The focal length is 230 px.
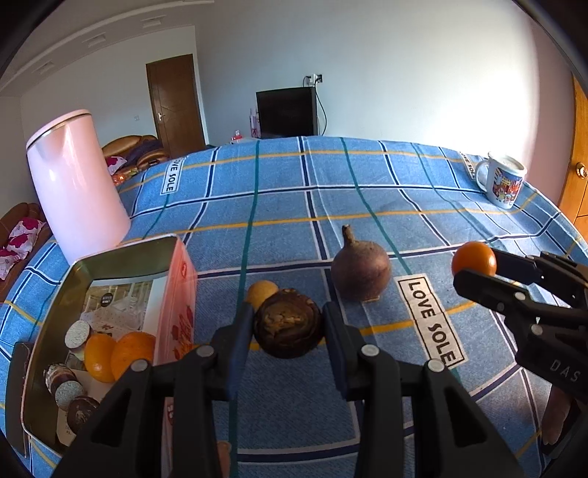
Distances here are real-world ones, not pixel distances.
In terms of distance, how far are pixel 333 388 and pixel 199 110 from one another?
465.7cm

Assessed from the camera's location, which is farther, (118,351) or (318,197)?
(318,197)

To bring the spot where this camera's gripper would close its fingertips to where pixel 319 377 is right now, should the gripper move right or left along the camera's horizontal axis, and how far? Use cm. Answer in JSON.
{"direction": "right", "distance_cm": 2.1}

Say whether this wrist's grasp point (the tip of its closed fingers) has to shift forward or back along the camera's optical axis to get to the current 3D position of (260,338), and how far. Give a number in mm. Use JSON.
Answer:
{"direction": "back", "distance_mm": 23}

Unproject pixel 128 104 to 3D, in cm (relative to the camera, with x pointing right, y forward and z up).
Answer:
(-271.9, 248.4, 250.1)

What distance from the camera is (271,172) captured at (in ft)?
1.14

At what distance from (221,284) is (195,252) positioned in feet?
0.20

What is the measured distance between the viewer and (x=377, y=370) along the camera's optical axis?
0.216 feet

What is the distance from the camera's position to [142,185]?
357 millimetres

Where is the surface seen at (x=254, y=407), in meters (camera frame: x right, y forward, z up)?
(-0.021, 0.115, -0.098)

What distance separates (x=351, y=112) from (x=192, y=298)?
1.57 meters

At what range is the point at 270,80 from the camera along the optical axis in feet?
5.72

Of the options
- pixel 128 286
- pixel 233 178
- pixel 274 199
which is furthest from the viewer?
pixel 233 178

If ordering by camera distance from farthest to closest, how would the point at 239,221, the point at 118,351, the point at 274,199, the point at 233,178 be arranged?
the point at 233,178 > the point at 274,199 > the point at 239,221 > the point at 118,351

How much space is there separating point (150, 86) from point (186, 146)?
145.5 cm

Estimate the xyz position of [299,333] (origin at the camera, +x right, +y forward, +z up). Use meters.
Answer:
(0.006, 0.105, -0.040)

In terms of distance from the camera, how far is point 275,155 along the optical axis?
0.36 meters

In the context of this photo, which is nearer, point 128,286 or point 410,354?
point 410,354

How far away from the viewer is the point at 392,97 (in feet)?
3.25

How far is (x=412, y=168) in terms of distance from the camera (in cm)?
35.3

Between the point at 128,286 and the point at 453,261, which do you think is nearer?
the point at 453,261

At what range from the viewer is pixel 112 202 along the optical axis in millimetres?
258

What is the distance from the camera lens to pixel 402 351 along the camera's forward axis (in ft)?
0.45

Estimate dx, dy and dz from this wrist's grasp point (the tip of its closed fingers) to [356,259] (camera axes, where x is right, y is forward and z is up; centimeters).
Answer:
(5.0, 2.6, 2.9)

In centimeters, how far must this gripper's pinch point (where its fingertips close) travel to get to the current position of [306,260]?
9.2

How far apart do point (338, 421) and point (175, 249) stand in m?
0.17

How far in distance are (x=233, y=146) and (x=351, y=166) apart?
214 mm
